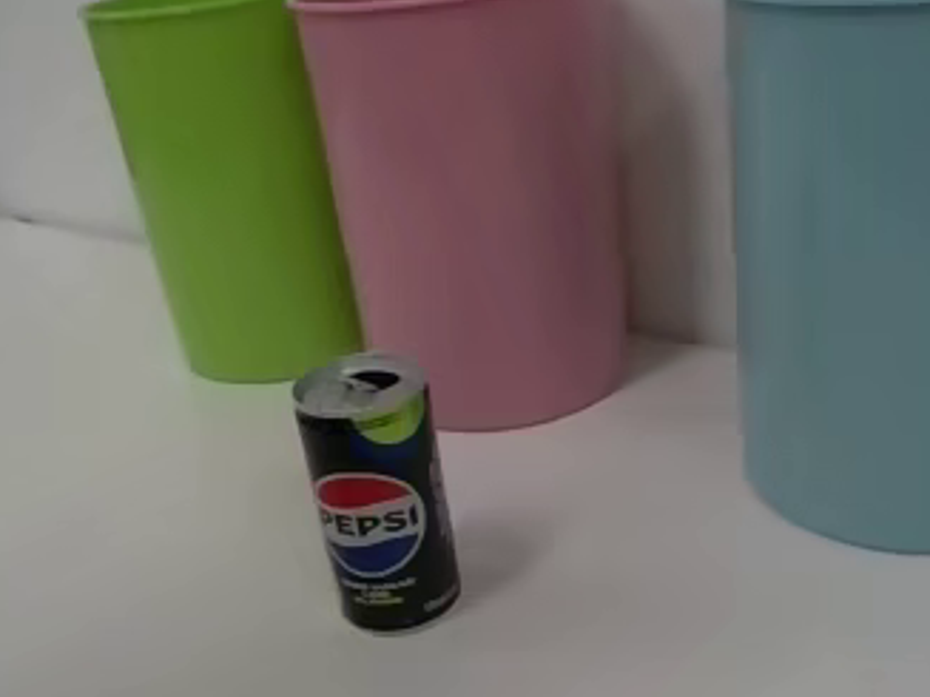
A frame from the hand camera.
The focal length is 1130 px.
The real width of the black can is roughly 4.7 centimeters.
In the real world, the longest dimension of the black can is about 11.0 centimeters.
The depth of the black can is 41.2 centimeters.
